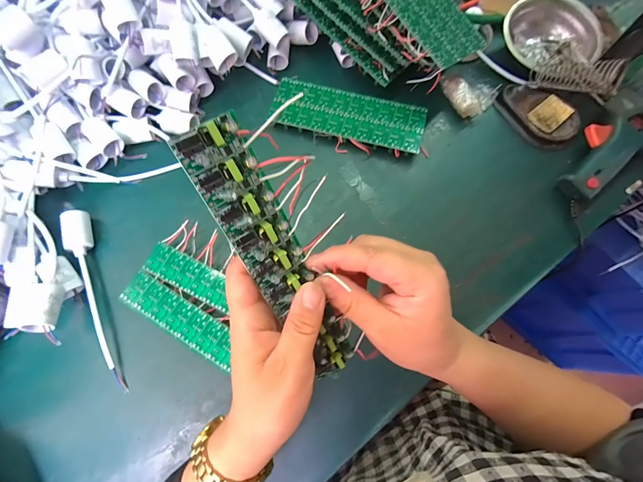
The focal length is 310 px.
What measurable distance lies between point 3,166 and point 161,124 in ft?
0.561

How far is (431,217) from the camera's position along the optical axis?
38.3 centimetres

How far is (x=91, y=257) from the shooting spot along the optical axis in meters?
0.368

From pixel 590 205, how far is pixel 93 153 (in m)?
0.622

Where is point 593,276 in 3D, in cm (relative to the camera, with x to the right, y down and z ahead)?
(66.1, 8.6, 74.9)

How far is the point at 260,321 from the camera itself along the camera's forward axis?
0.193m

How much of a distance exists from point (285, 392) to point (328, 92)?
37.9 cm

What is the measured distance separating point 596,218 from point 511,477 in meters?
0.355

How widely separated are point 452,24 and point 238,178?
396 mm

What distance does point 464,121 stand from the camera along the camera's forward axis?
42.2 centimetres

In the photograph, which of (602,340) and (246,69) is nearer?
(246,69)

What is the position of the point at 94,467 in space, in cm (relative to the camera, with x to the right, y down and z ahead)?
(-22.9, 22.8, 31.1)

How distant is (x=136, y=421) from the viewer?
32.7 centimetres

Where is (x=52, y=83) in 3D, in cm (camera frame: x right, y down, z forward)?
(-30.7, -18.0, 35.2)

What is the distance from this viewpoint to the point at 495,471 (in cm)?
18.5

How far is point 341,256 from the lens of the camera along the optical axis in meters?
0.194

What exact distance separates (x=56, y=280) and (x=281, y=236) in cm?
29.6

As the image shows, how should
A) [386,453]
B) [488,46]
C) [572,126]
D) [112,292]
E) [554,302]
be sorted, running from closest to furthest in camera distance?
[386,453]
[112,292]
[572,126]
[488,46]
[554,302]

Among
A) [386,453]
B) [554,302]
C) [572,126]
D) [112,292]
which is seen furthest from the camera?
[554,302]

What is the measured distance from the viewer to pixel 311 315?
0.187 metres

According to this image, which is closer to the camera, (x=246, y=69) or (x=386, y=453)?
(x=386, y=453)

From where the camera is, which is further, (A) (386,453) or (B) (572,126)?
(B) (572,126)

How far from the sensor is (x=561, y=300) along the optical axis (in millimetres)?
871
